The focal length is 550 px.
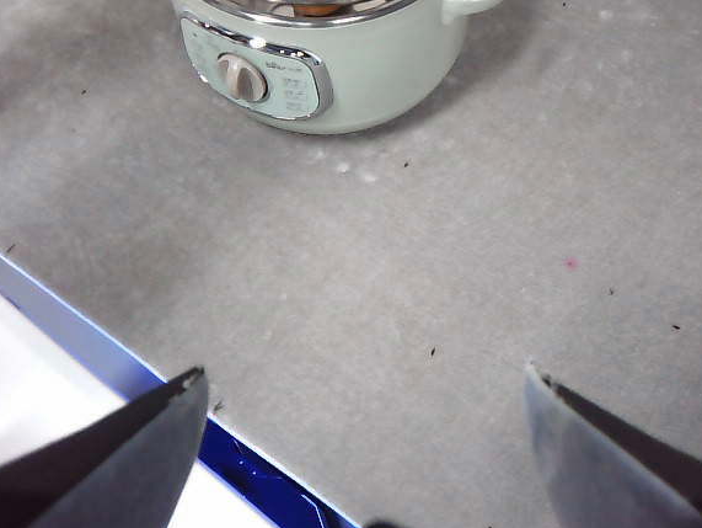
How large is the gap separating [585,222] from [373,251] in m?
0.176

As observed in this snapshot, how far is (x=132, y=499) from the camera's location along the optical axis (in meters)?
0.095

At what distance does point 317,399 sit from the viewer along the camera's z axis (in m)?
0.403

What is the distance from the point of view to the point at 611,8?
53.2cm

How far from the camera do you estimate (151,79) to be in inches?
20.44

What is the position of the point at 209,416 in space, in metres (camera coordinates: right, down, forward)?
(-0.102, 0.110, 0.403)

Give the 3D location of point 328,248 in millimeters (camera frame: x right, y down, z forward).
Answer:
(-18, -13, 450)

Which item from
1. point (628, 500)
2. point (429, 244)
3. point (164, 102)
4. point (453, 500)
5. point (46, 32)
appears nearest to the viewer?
point (628, 500)

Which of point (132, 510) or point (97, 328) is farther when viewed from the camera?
point (97, 328)

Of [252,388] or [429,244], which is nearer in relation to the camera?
[252,388]

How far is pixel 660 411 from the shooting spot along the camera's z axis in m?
0.388

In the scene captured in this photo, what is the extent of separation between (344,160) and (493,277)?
162mm

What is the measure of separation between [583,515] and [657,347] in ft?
1.167

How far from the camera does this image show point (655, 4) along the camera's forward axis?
0.531m

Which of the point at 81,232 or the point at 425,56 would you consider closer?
the point at 425,56

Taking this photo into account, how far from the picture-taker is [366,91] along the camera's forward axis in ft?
1.393

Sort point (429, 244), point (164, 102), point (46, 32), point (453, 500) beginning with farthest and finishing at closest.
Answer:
point (46, 32), point (164, 102), point (429, 244), point (453, 500)

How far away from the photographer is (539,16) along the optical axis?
531 mm

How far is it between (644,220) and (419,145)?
0.196m

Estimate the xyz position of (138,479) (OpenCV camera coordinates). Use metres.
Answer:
(-0.036, 0.037, 0.096)

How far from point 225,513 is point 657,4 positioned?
58.8 cm

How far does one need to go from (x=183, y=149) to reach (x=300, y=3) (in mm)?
180

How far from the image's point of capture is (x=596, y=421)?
0.102m
